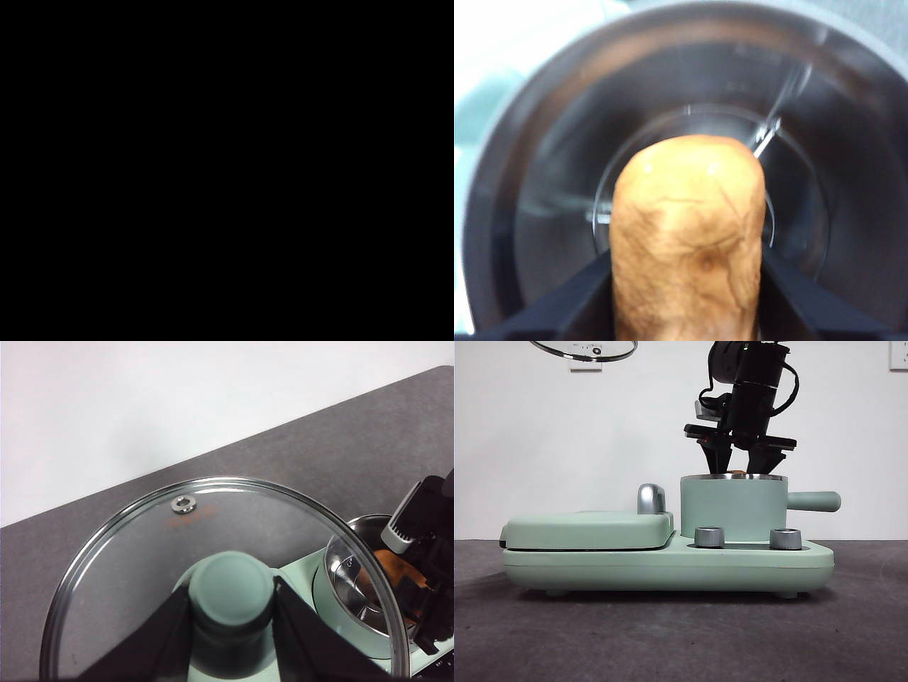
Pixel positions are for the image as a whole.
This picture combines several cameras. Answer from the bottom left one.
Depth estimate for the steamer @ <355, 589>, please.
about 392 millimeters
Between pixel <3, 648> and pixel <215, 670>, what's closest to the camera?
pixel <215, 670>
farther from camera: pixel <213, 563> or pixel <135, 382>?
pixel <135, 382>
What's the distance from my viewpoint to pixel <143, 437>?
about 577 millimeters
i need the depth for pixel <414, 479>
about 630 millimeters
